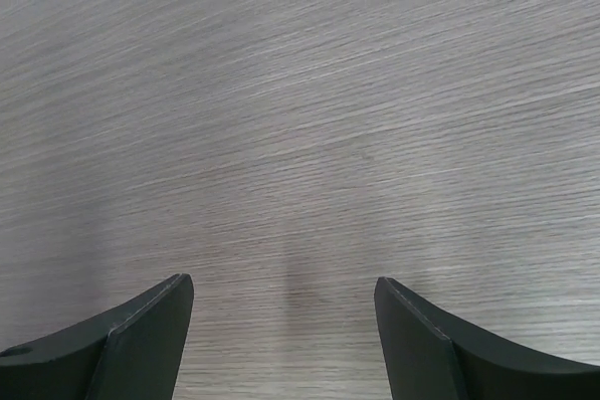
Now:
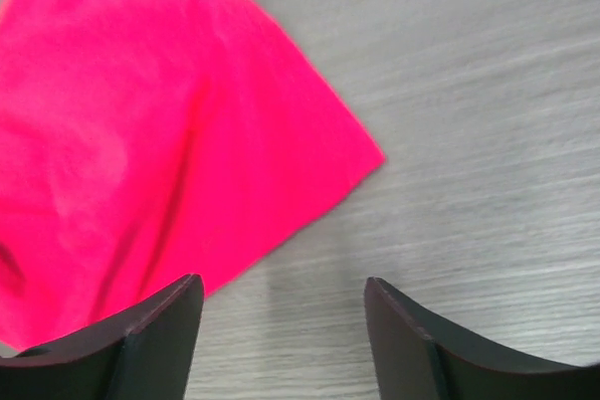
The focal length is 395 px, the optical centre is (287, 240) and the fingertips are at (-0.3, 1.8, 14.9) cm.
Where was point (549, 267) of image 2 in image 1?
out of view
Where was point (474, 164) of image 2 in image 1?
[530, 190]
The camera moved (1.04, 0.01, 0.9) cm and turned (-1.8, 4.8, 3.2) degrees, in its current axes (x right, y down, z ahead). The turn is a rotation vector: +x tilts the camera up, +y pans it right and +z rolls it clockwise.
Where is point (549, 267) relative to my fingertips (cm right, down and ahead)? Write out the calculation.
Same point in image 1: out of view, so can't triangulate
Depth ≈ 18.3 cm
Right of the camera ≈ 12.3 cm
Down from the camera ≈ 1.3 cm
Offset = (right, down, depth) − fingertips = (12.3, 1.3, 18.3) − (-0.3, 1.8, 14.9) = (12.6, -0.5, 3.4) cm
Would closing now pinch that exact spot? no
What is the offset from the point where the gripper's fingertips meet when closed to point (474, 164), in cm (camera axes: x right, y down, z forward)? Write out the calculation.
Same point in image 1: (530, 190)
Lens distortion: small, but the shift is too small to rely on once the turn is undone
Depth ≈ 19.8 cm
Right of the camera ≈ 9.5 cm
Down from the camera ≈ -3.9 cm
Offset = (right, down, depth) − fingertips = (9.5, -3.9, 19.8) − (-0.3, 1.8, 14.9) = (9.8, -5.7, 4.9) cm
Would closing now pinch that exact spot? no
